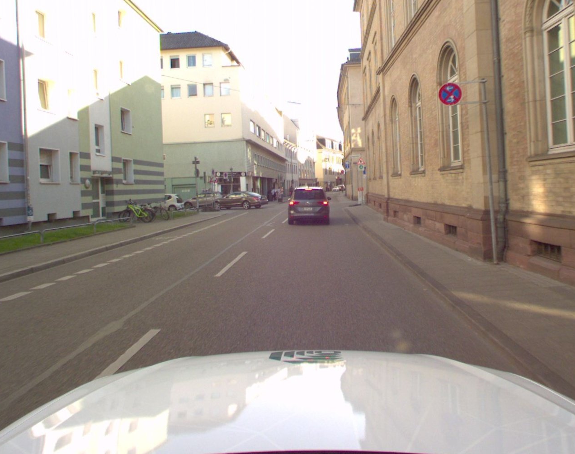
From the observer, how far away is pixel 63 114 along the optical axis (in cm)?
1801

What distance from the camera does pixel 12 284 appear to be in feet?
27.6

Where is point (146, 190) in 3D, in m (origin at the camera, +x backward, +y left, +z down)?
(-26.33, 8.42, -2.19)

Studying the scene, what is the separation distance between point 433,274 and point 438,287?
930 mm

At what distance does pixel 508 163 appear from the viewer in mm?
7660

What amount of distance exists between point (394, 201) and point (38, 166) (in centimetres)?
1330

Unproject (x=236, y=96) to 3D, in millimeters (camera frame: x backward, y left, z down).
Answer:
(-41917, 4973, -12572)

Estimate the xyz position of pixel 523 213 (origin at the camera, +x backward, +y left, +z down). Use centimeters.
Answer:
(-724, -395, -24)

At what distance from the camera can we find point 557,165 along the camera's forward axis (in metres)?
6.19

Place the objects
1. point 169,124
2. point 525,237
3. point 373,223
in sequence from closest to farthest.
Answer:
point 525,237
point 373,223
point 169,124

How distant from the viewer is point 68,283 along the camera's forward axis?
8.11m

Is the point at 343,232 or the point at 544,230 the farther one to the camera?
the point at 343,232

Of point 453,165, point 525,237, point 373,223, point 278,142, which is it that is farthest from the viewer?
point 278,142

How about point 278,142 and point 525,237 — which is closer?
point 525,237

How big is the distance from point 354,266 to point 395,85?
871cm

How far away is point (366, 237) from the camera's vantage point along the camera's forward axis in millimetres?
13295

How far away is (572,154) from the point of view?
5.73 meters

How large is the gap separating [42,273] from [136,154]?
16.6 meters

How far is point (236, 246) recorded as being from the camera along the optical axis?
11.6 meters

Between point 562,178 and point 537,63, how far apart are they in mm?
1971

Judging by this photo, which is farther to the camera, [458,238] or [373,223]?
[373,223]

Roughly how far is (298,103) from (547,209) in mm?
31744

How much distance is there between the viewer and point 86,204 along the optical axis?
19.8 meters
